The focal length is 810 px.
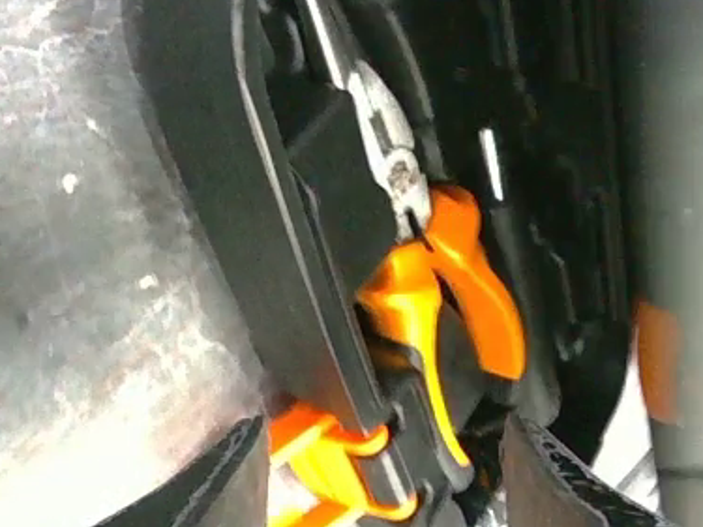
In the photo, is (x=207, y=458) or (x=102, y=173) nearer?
(x=207, y=458)

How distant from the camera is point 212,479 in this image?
110mm

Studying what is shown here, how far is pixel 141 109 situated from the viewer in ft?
0.504

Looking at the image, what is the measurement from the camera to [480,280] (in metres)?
0.182

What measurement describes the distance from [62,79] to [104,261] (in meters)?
0.032

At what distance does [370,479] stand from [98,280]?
75 mm

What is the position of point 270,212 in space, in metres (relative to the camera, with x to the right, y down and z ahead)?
(-0.013, -0.008, 0.140)

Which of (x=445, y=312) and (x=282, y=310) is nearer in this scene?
(x=282, y=310)

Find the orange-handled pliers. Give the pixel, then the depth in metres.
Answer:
(433,289), 0.174 metres

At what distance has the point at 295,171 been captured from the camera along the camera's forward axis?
0.138m

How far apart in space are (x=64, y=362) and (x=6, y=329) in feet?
0.046

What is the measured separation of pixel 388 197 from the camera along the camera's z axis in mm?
157

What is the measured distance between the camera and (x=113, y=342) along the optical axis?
15.7 cm

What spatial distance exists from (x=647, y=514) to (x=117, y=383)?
0.105 meters

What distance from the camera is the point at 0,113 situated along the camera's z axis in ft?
0.434

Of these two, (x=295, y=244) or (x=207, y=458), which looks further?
(x=295, y=244)

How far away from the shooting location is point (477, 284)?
0.181 metres

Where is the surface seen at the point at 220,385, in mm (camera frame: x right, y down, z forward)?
(-29, 28, 183)
